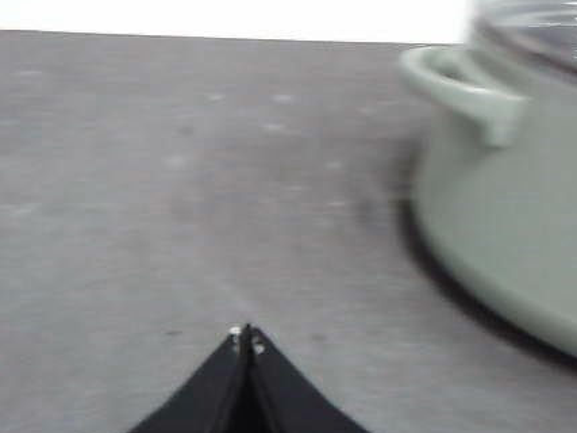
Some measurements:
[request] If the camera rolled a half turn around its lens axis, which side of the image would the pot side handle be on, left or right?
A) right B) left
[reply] B)
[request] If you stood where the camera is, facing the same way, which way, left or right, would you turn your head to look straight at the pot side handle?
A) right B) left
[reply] A)
